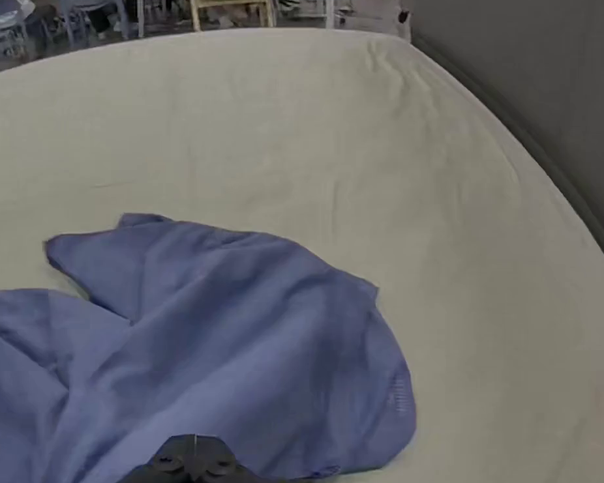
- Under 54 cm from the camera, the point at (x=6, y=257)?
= yes
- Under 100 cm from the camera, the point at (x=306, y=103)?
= yes
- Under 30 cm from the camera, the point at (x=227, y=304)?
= yes
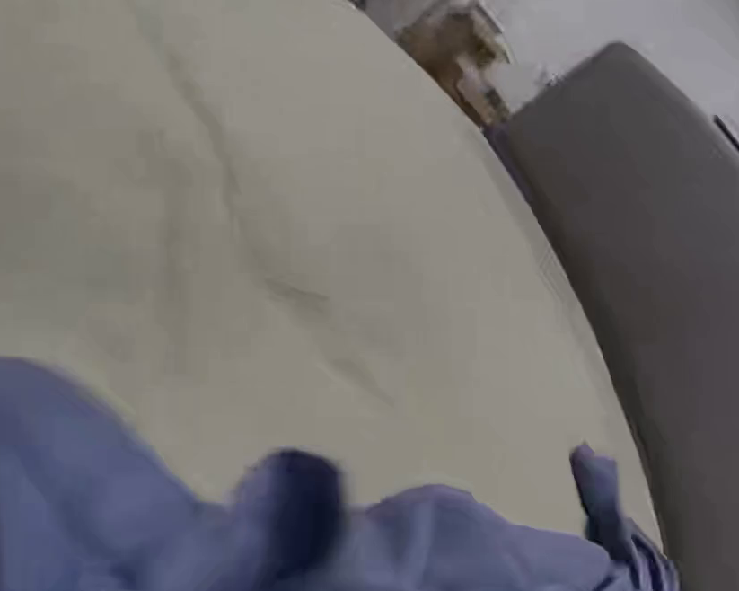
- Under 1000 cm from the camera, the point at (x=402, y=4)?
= yes
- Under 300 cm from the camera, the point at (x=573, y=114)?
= yes
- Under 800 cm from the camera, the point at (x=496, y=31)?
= yes
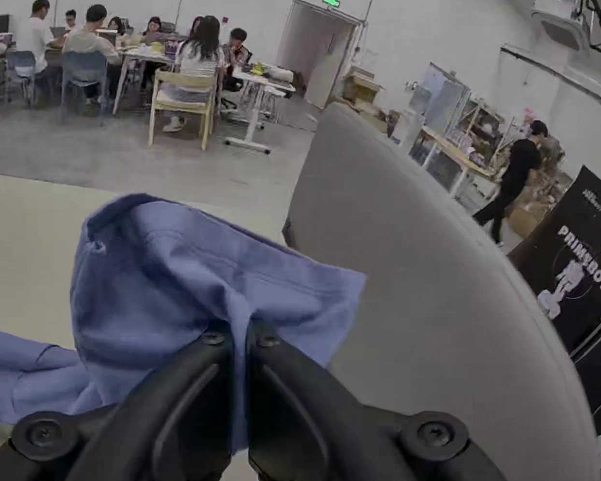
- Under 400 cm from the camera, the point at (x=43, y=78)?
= yes
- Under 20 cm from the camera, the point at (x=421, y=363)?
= no
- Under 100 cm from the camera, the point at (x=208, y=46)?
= no
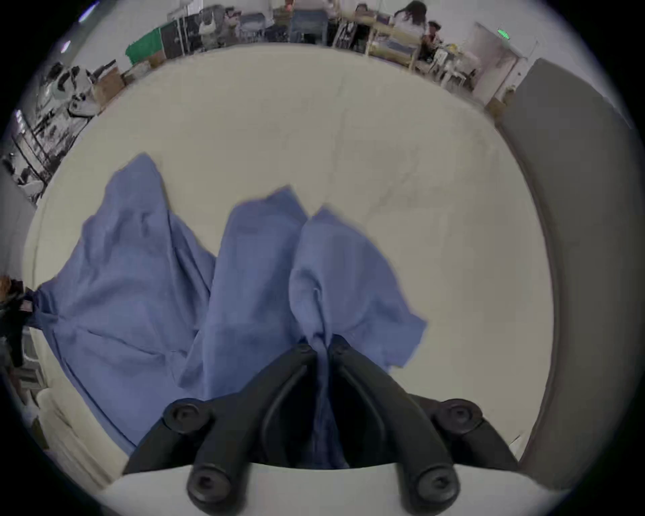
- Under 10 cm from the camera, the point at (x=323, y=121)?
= no
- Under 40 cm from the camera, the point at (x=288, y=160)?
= yes
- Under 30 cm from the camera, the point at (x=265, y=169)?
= yes
